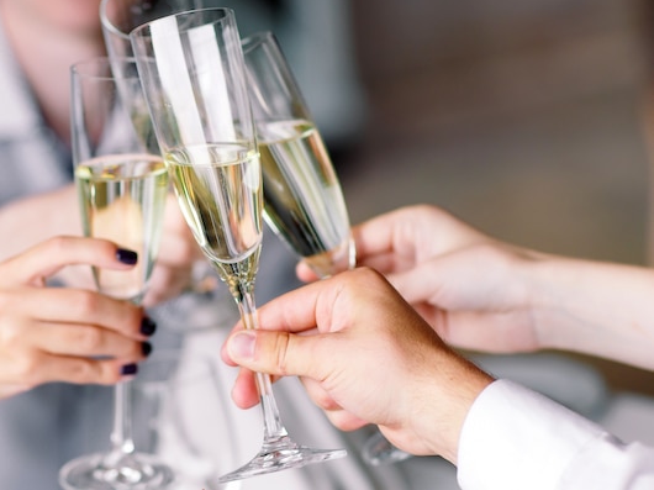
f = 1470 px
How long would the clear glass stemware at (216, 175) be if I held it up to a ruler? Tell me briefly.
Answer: 22.0 centimetres, roughly.
